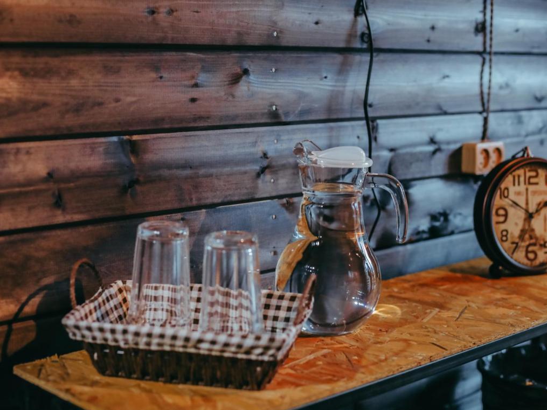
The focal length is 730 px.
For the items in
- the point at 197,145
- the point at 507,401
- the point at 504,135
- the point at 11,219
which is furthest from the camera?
the point at 504,135

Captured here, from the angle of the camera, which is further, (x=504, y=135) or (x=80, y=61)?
(x=504, y=135)

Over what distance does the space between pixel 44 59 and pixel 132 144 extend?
8.0 inches

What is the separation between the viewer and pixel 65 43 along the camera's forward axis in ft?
3.80

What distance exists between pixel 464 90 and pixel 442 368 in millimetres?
884

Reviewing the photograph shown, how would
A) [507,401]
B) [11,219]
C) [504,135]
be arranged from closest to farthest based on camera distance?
1. [11,219]
2. [507,401]
3. [504,135]

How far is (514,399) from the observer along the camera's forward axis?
1.58 meters

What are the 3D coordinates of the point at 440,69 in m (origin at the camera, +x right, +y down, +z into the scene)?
(0.41, -0.33, 1.77)

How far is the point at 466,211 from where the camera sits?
1.90 meters

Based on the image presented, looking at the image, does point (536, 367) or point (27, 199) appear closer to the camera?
point (27, 199)

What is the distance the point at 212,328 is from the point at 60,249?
31 cm

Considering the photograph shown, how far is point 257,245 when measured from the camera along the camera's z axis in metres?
1.10

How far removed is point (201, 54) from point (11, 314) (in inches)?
22.0

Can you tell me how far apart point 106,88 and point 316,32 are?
1.61 ft

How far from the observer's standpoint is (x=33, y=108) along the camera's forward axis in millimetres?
1137

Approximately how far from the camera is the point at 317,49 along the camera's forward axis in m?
1.51

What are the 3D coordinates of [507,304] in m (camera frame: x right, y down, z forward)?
(0.47, 0.20, 1.46)

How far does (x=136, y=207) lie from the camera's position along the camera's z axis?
128 centimetres

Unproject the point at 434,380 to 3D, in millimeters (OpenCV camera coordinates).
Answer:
(411, 447, 1846)

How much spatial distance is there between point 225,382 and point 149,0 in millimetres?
651

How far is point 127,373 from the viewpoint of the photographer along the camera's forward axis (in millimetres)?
1055

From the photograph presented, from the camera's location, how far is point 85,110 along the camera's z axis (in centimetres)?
119

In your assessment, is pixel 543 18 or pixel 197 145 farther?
pixel 543 18
